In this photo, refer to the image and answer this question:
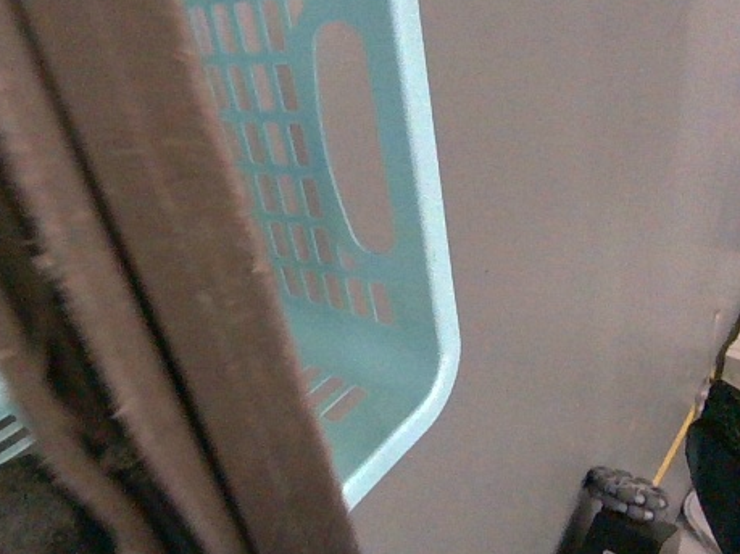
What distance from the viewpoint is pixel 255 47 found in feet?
0.937

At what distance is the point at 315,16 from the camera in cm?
26.6

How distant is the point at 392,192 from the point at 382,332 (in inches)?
2.94

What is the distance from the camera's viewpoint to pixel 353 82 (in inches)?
11.10

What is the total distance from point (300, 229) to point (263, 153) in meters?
0.042

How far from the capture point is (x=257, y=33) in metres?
0.281

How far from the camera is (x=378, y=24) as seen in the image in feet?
0.825

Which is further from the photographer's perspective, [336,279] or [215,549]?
[336,279]

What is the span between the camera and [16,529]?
0.072 meters

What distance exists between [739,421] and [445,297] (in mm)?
216

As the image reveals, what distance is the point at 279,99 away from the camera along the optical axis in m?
0.294

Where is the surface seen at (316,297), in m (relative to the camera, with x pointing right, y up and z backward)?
(-0.028, -0.011, -0.345)

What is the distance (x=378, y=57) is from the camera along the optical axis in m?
0.259

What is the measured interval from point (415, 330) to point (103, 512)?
24.3 cm

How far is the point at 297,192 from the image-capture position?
319mm

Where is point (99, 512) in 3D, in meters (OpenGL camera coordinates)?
(-0.031, -0.027, -0.075)

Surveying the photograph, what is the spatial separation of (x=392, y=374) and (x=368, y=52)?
0.508 feet

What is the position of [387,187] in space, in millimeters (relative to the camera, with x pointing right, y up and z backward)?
(8, 41, -293)
